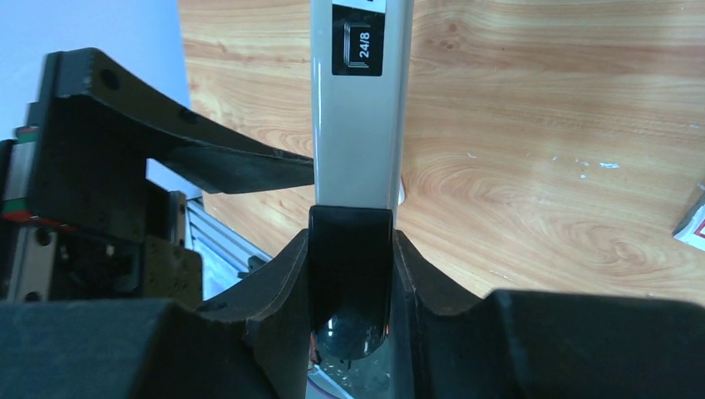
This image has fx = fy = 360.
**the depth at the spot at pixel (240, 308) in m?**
It's about 0.071 metres away.

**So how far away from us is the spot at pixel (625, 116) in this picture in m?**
Estimated at 0.183 metres.

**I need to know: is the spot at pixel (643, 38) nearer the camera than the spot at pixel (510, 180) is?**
Yes

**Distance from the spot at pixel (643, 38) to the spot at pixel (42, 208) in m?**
Just about 0.257 metres.

